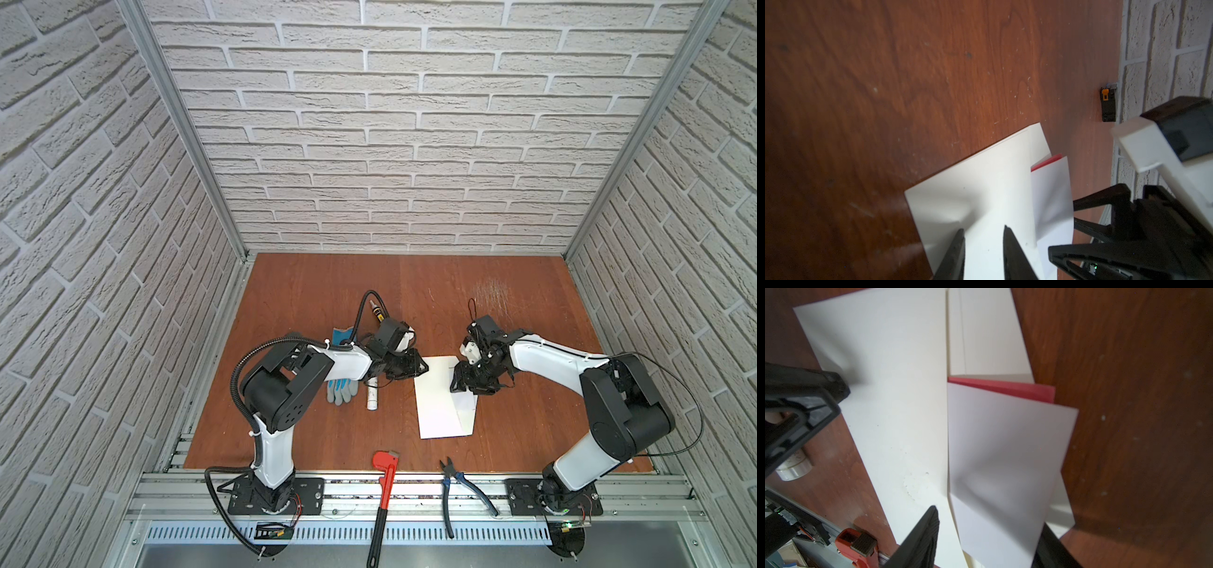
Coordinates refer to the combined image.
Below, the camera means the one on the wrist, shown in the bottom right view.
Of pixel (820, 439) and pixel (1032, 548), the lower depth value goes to pixel (1032, 548).
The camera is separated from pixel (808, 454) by 0.184 m.
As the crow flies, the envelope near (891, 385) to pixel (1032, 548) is 0.110 m.
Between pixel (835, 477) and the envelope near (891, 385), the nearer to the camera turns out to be the envelope near (891, 385).
